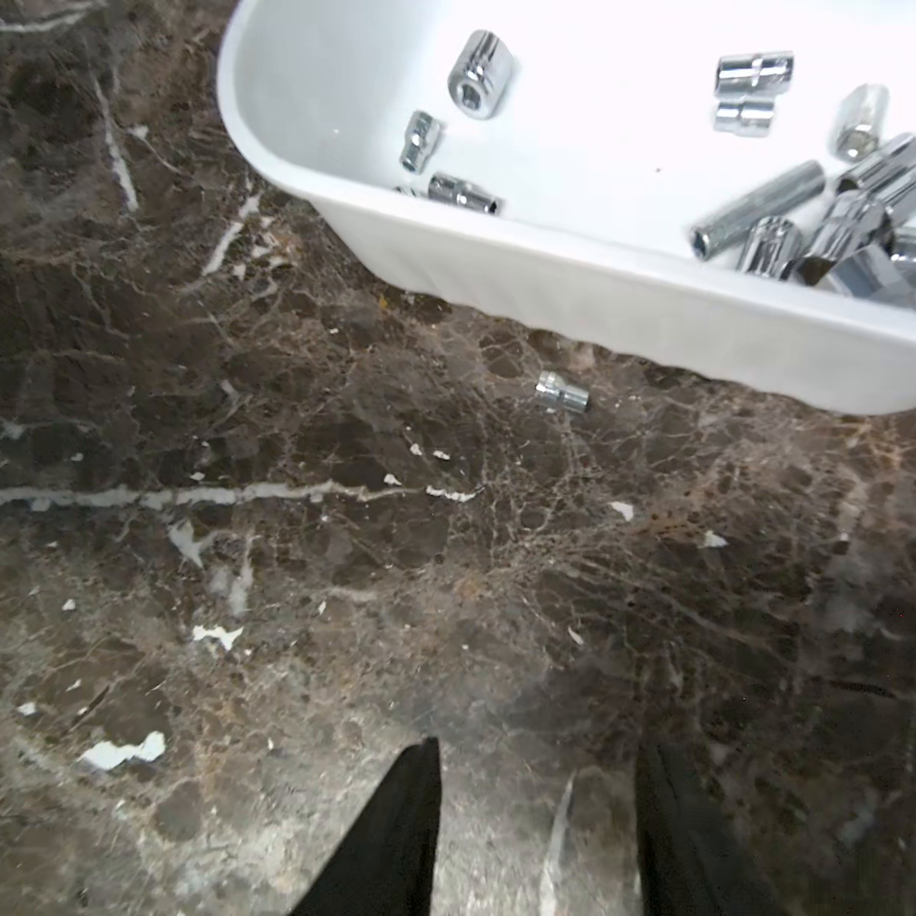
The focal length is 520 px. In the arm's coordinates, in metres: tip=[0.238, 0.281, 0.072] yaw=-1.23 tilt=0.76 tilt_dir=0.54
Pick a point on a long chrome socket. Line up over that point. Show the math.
Long chrome socket: pixel (775, 240)
Going straight down, the gripper lands at: (571, 709)
Offset right in the image ≈ 0.070 m
Offset up in the image ≈ 0.135 m
Image right, in the arm's axes = (cos(yaw), sin(yaw)) = (cos(-1.23), sin(-1.23)) = (0.334, -0.942)
Image up, in the arm's axes = (-sin(yaw), cos(yaw)) = (0.942, 0.334)
Move = offset right × image right + offset up × image up = 0.070 × (0.334, -0.942) + 0.135 × (0.942, 0.334) = (0.151, -0.021) m
Goal = tip + move = (0.238, 0.281) + (0.151, -0.021) = (0.389, 0.260) m
Length of the move = √(0.151² + (-0.021)²) = 0.152 m
Lined up before the move (within 0.02 m)? 0.152 ≥ 0.02, so no
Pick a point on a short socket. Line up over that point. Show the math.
Short socket: pixel (485, 68)
Going straight down, the gripper lands at: (571, 709)
Offset right in the image ≈ -0.029 m
Offset up in the image ≈ 0.218 m
Image right, in the arm's axes = (cos(yaw), sin(yaw)) = (cos(-1.23), sin(-1.23)) = (0.334, -0.942)
Image up, in the arm's axes = (-sin(yaw), cos(yaw)) = (0.942, 0.334)
Move = offset right × image right + offset up × image up = -0.029 × (0.334, -0.942) + 0.218 × (0.942, 0.334) = (0.196, 0.100) m
Goal = tip + move = (0.238, 0.281) + (0.196, 0.100) = (0.434, 0.381) m
Length of the move = √(0.196² + 0.100²) = 0.220 m
Lined up before the move (within 0.02 m)? 0.220 ≥ 0.02, so no
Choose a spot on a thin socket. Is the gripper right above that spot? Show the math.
Thin socket: pixel (795, 185)
Going straight down, the gripper lands at: (571, 709)
Offset right in the image ≈ 0.078 m
Offset up in the image ≈ 0.155 m
Image right, in the arm's axes = (cos(yaw), sin(yaw)) = (cos(-1.23), sin(-1.23)) = (0.334, -0.942)
Image up, in the arm's axes = (-sin(yaw), cos(yaw)) = (0.942, 0.334)
Move = offset right × image right + offset up × image up = 0.078 × (0.334, -0.942) + 0.155 × (0.942, 0.334) = (0.172, -0.022) m
Goal = tip + move = (0.238, 0.281) + (0.172, -0.022) = (0.410, 0.259) m
Length of the move = √(0.172² + (-0.022)²) = 0.173 m
Lined up (within 0.02 m)? 0.173 ≥ 0.02, so no
